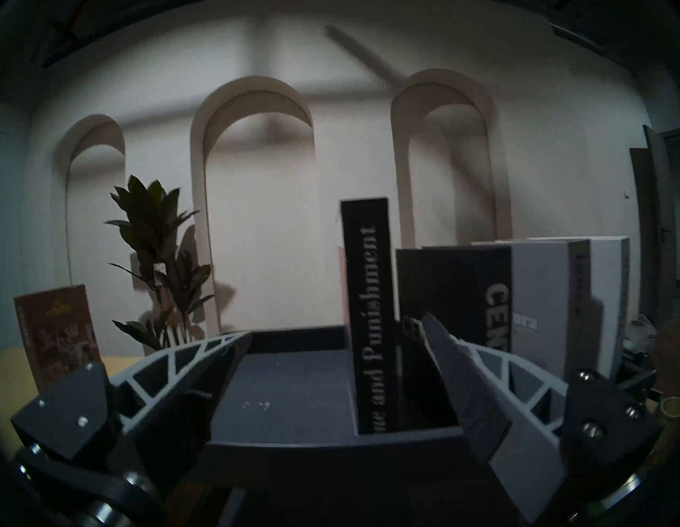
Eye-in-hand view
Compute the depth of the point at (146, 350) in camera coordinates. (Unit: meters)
Roughly 1.60 metres
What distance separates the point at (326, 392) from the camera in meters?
Roughly 0.41 metres
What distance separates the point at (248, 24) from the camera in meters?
Roughly 1.50 metres
